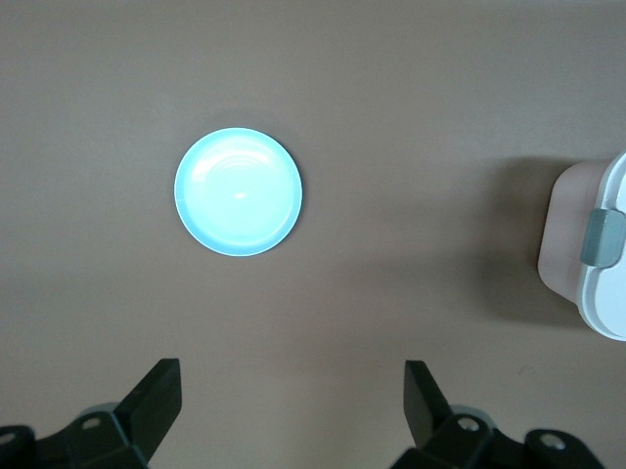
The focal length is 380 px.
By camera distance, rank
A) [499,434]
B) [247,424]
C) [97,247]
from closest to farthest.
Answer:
[499,434], [97,247], [247,424]

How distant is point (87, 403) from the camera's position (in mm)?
622

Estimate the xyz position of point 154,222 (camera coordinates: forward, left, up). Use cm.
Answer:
(57.6, 24.7, 2.5)

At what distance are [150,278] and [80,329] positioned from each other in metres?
0.14

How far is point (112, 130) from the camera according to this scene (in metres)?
0.56

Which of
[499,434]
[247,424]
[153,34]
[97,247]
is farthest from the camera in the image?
[247,424]

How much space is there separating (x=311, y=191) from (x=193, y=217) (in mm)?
182

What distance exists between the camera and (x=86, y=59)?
54.0 centimetres

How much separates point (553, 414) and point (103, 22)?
0.92 metres

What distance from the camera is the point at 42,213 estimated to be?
0.57 metres

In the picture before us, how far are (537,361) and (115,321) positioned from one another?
67.9cm

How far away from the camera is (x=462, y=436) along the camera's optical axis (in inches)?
3.91

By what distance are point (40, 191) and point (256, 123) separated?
34.6 cm

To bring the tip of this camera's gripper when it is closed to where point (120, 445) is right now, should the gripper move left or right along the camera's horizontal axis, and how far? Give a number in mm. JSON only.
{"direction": "left", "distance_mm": 37}

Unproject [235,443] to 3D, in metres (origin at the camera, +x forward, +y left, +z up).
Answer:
(0.633, 0.136, -0.344)

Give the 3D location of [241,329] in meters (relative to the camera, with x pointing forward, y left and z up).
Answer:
(0.601, 0.119, -0.145)

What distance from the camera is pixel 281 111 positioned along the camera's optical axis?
21.66 inches

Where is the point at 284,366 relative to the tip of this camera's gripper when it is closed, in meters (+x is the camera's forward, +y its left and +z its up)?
(0.446, 0.041, -0.145)

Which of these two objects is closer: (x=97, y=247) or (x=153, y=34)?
(x=153, y=34)

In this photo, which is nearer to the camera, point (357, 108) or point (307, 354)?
point (357, 108)

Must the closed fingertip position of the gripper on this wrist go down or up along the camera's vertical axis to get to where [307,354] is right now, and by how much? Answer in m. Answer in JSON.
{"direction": "down", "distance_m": 0.123}

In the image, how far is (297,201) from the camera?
0.56 m

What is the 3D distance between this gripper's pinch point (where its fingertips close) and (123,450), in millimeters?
86

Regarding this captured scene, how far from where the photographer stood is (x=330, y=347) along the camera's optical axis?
0.60 m

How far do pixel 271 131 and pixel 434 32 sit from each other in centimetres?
27.0

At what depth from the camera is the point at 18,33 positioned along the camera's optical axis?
21.08 inches

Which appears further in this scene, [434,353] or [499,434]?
[434,353]
